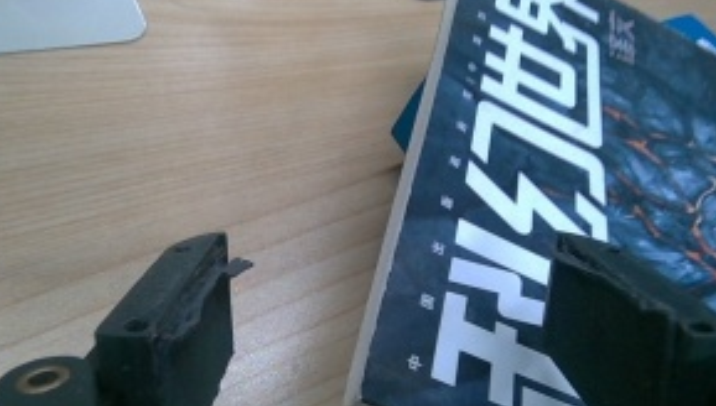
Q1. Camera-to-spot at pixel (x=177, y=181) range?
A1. Close to 169 mm.

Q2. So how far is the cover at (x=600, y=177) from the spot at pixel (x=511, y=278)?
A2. About 54 mm.

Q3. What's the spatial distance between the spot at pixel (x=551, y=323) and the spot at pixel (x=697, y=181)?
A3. Just about 94 mm.

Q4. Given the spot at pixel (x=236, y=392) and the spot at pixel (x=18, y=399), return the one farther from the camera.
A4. the spot at pixel (x=236, y=392)

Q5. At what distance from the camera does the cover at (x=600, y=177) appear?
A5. The camera is 152 mm from the cover at (x=600, y=177).

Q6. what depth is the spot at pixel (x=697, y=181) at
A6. Depth: 167 mm.

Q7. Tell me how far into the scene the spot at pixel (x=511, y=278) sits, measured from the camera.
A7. I'd estimate 117 mm.

